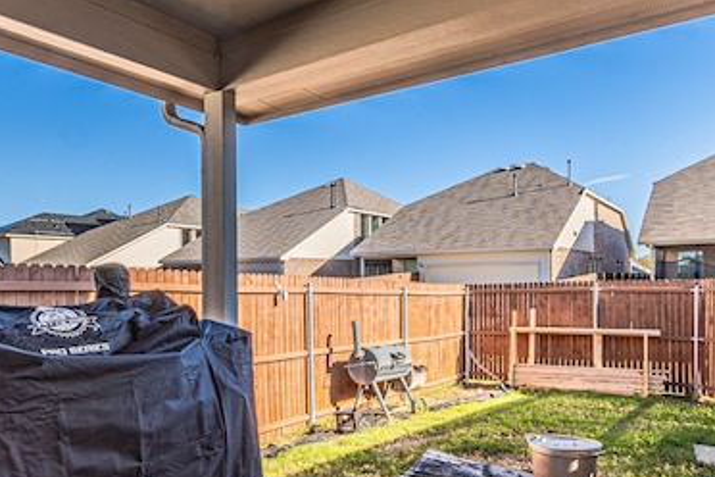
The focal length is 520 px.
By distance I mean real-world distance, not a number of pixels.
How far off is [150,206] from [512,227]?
1612 centimetres

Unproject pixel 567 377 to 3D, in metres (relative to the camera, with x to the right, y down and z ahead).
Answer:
(3.40, 2.28, 8.36)

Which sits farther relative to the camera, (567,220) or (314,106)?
(567,220)

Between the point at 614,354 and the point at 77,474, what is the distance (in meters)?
8.63

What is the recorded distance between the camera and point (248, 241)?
61.7ft

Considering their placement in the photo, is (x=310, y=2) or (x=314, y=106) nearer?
(x=310, y=2)

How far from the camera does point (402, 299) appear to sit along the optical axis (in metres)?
7.93

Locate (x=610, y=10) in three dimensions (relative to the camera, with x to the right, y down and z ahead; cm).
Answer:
(117, -105, 251)

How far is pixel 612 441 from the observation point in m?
5.36

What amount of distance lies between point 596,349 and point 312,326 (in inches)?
205

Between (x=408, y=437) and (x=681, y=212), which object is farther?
(x=681, y=212)

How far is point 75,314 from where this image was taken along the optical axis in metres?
2.17

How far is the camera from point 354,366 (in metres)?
6.27

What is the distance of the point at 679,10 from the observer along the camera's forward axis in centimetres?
247

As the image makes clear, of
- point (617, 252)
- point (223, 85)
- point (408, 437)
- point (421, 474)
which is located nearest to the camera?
point (223, 85)

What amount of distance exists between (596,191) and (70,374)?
19.3 m

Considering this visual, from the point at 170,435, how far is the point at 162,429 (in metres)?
0.06

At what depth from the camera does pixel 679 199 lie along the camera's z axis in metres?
14.0

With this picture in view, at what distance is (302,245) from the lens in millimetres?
17163

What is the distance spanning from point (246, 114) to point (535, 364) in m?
7.18

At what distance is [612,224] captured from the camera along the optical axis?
19436 mm

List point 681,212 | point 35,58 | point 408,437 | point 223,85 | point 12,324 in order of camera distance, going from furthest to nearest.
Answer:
point 681,212
point 408,437
point 223,85
point 35,58
point 12,324

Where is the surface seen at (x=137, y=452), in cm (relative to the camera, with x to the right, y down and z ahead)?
(-91, 88, 207)
